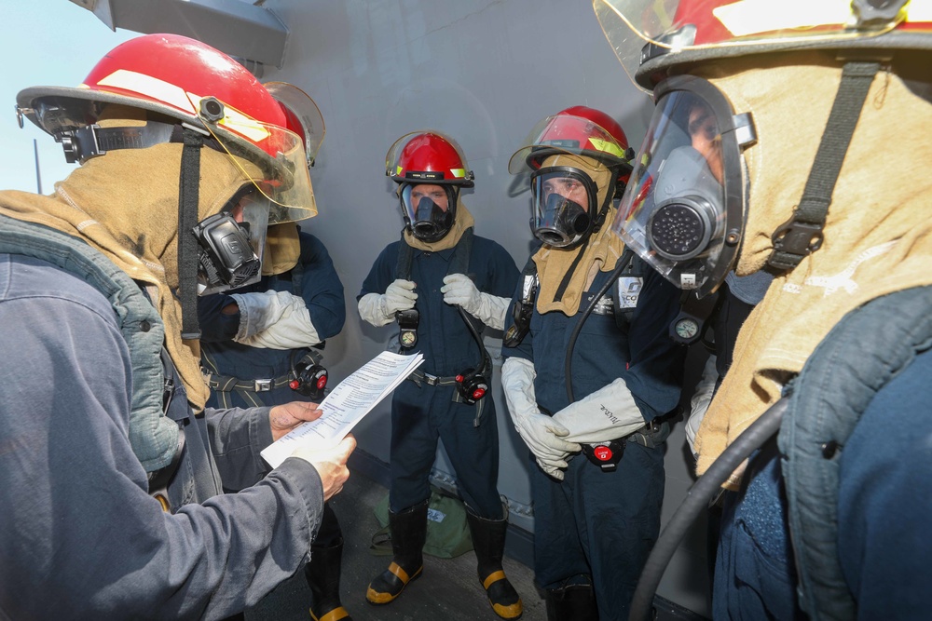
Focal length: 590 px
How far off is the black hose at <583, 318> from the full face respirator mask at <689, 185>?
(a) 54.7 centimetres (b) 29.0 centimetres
a
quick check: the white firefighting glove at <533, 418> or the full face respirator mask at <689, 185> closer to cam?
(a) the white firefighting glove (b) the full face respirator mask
b
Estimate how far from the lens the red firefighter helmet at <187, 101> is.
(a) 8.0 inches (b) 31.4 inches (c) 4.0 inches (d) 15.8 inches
b
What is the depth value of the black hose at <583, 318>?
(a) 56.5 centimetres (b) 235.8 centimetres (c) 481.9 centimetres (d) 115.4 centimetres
d
